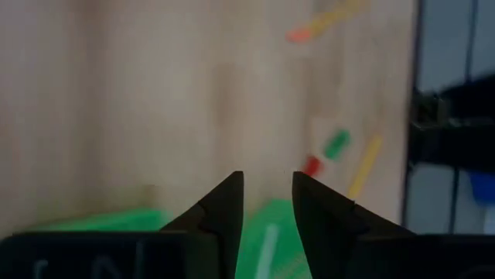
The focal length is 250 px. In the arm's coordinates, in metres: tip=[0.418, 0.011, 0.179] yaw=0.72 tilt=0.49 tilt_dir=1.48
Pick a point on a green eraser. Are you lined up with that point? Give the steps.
Green eraser: pixel (339, 142)
Going straight down, the gripper lands at: (198, 156)
Offset right in the picture ≈ 0.205 m
Offset up in the picture ≈ 0.013 m
Picture right, in the arm's axes = (cos(yaw), sin(yaw)) = (cos(0.72), sin(0.72)) = (0.752, 0.659)
Picture up, in the arm's axes = (-sin(yaw), cos(yaw)) = (-0.659, 0.752)
Move = offset right × picture right + offset up × picture up = 0.205 × (0.752, 0.659) + 0.013 × (-0.659, 0.752) = (0.146, 0.145) m
Goal = tip + move = (0.418, 0.011) + (0.146, 0.145) = (0.564, 0.156) m
Length of the move = √(0.146² + 0.145²) = 0.206 m
Lined up (within 0.02 m)? 0.206 ≥ 0.02, so no
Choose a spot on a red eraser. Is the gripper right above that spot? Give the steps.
Red eraser: pixel (313, 166)
Going straight down, the gripper lands at: (198, 156)
Offset right in the picture ≈ 0.160 m
Offset up in the picture ≈ -0.019 m
Picture right, in the arm's axes = (cos(yaw), sin(yaw)) = (cos(0.72), sin(0.72)) = (0.752, 0.659)
Picture up, in the arm's axes = (-sin(yaw), cos(yaw)) = (-0.659, 0.752)
Move = offset right × picture right + offset up × picture up = 0.160 × (0.752, 0.659) + (-0.019) × (-0.659, 0.752) = (0.133, 0.091) m
Goal = tip + move = (0.418, 0.011) + (0.133, 0.091) = (0.551, 0.102) m
Length of the move = √(0.133² + 0.091²) = 0.161 m
Lined up (within 0.02 m)? 0.161 ≥ 0.02, so no
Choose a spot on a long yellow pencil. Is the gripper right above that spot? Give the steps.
Long yellow pencil: pixel (373, 147)
Going straight down, the gripper lands at: (198, 156)
Offset right in the picture ≈ 0.281 m
Offset up in the picture ≈ 0.004 m
Picture right, in the arm's axes = (cos(yaw), sin(yaw)) = (cos(0.72), sin(0.72)) = (0.752, 0.659)
Picture up, in the arm's axes = (-sin(yaw), cos(yaw)) = (-0.659, 0.752)
Move = offset right × picture right + offset up × picture up = 0.281 × (0.752, 0.659) + 0.004 × (-0.659, 0.752) = (0.209, 0.188) m
Goal = tip + move = (0.418, 0.011) + (0.209, 0.188) = (0.627, 0.199) m
Length of the move = √(0.209² + 0.188²) = 0.281 m
Lined up (within 0.02 m)? 0.281 ≥ 0.02, so no
